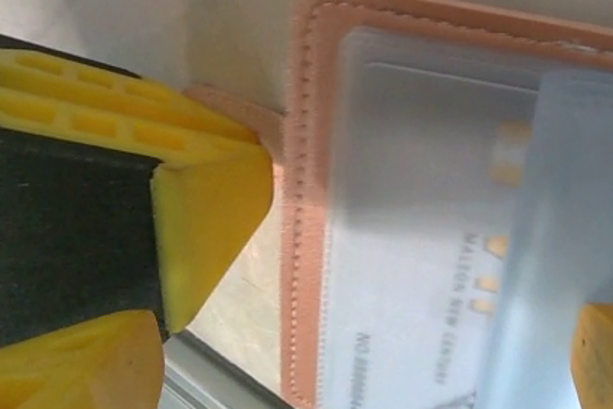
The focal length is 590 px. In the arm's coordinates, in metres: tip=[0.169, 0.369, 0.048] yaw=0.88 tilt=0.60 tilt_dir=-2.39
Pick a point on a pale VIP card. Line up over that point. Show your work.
Pale VIP card: at (427, 180)
Where the gripper would land: (435, 265)
Offset right in the image ≈ -0.002 m
Offset up in the image ≈ 0.018 m
Image right, in the arm's axes = (cos(yaw), sin(yaw)) = (cos(0.88), sin(0.88)) = (0.637, 0.771)
Image up, in the arm's axes = (-sin(yaw), cos(yaw)) = (-0.771, 0.637)
Move = offset right * image right + offset up * image up = -0.002 * (0.637, 0.771) + 0.018 * (-0.771, 0.637) = (-0.015, 0.010) m
New position = tip + move = (0.169, 0.369) + (-0.015, 0.010) = (0.154, 0.379) m
Length of the move = sqrt((-0.015)^2 + 0.010^2) = 0.018 m
Lined up already (within 0.02 m)? 0.018 < 0.02, so yes
